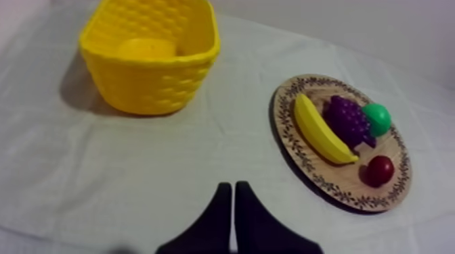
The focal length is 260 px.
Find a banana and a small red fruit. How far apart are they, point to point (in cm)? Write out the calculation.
Banana: at (328, 144), depth ≈ 38.6 cm
Small red fruit: at (380, 171), depth ≈ 36.9 cm
Difference in the image plane ≈ 10.2 cm
Depth difference = 38.6 - 36.9 = 1.7 cm
Total distance = sqrt(difference in the image plane^2 + depth difference^2) = sqrt(10.2^2 + 1.7^2) = 10.3 cm
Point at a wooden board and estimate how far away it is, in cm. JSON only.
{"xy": [337, 179], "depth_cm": 37.2}
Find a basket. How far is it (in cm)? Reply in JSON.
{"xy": [147, 84], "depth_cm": 31.9}
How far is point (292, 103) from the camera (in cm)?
45.7
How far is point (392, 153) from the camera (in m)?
0.433
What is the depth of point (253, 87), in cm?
47.6
